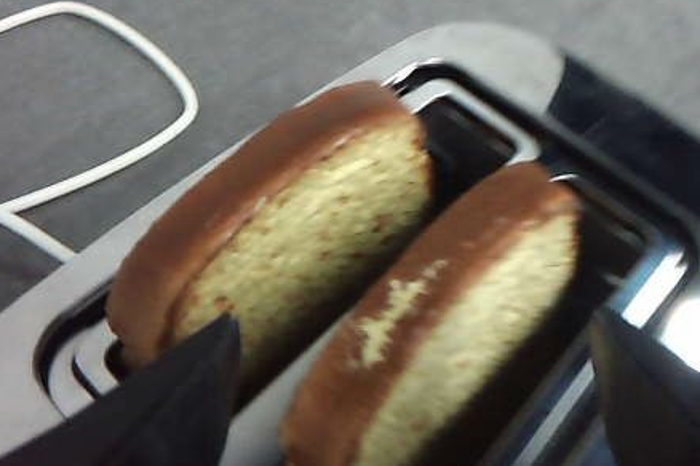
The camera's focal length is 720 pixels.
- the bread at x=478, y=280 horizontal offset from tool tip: Right: 1.3 centimetres
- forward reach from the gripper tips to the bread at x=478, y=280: 4.5 centimetres
